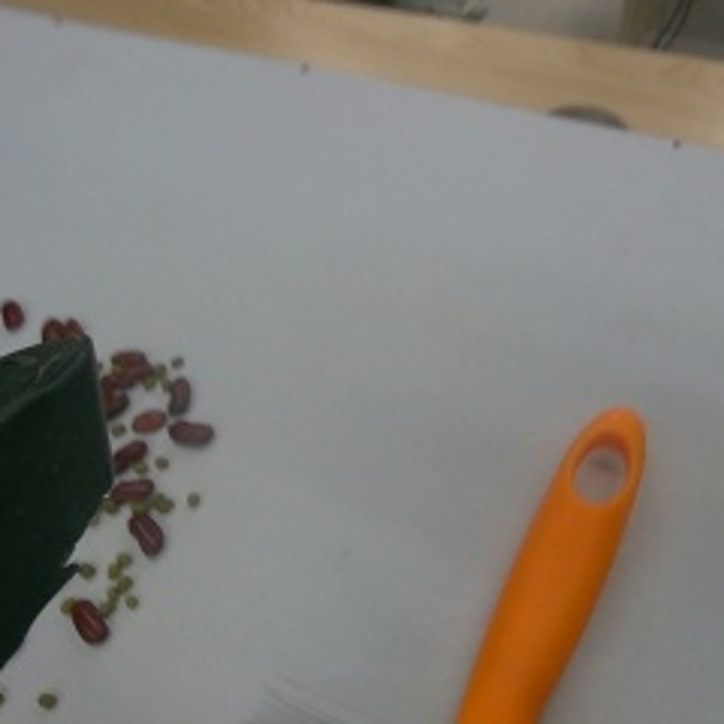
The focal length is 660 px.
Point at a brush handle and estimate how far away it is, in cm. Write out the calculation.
Pixel: (562, 556)
Endpoints: (516, 554), (600, 590)
Size in pixels = sqrt((600 - 516)^2 + (590 - 554)^2) = 91 px
Actual size: about 2.4 cm
Depth = focal length * actual size / size in pixels = 660 * 2.4 / 91 = 17.4 cm
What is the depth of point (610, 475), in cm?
20.7
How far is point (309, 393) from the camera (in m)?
0.24
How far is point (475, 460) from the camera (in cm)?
22.1
